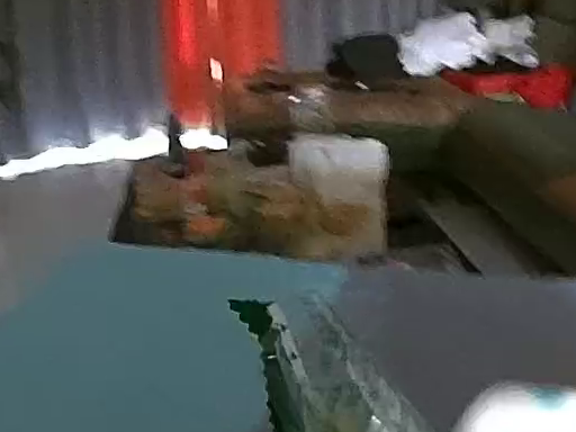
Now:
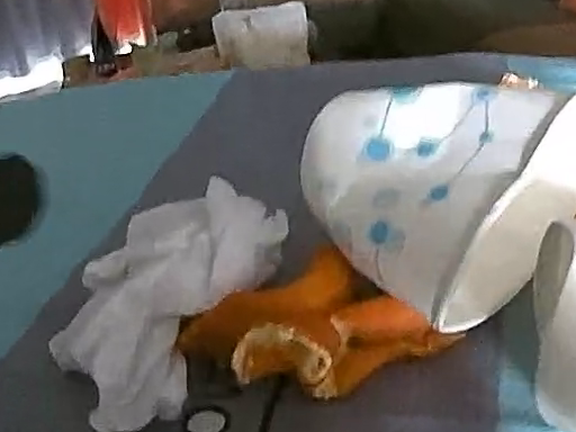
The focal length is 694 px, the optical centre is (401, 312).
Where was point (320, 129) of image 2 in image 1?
[473, 427]
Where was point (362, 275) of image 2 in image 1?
out of view
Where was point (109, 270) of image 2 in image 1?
out of view
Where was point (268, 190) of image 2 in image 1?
out of view
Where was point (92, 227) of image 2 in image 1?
out of view
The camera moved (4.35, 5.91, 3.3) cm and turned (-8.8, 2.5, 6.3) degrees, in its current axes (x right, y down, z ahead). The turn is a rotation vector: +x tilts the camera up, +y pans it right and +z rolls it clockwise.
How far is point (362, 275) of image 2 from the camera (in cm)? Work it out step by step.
In image 1: out of view, so can't triangulate
Depth ≈ 20.8 cm
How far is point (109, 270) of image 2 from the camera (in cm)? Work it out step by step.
In image 1: out of view, so can't triangulate
Depth ≈ 20.1 cm
